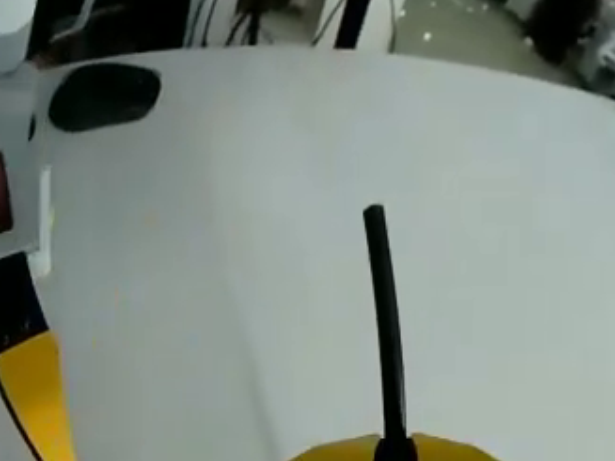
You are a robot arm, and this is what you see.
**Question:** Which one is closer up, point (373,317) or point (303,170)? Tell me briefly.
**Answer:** Point (373,317), I think.

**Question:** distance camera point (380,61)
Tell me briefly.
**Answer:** It's roughly 0.414 metres from the lens.

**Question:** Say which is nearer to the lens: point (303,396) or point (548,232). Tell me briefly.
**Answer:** It's point (303,396).

